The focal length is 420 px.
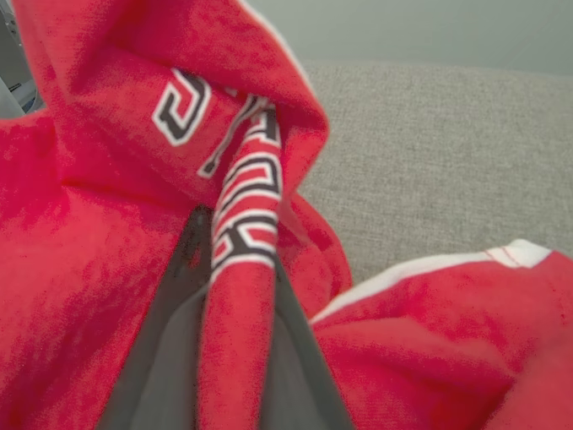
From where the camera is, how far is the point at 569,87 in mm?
225

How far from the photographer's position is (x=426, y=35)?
1.634 ft

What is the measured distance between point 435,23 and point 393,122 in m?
0.34

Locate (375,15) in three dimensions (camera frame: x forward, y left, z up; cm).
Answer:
(49.2, -10.3, 23.3)

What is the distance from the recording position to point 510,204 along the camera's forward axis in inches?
6.77

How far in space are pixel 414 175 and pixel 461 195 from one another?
1.9 cm

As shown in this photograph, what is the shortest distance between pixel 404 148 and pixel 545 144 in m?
0.06

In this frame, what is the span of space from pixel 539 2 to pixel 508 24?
1.32 inches

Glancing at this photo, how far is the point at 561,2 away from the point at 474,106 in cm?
32.8

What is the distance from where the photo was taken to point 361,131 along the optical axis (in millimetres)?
209

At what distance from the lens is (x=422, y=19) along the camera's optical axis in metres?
0.48

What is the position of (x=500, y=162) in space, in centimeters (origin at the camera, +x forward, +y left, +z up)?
(18.7, -8.7, 2.2)

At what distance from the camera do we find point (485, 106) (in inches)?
8.49

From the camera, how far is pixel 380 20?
0.50 metres

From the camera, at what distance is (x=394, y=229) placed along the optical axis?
16.7 cm

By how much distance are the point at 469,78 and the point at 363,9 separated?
0.30m

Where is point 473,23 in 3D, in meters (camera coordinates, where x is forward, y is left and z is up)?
(0.475, -0.201, 0.209)

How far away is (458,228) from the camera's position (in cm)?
16.6
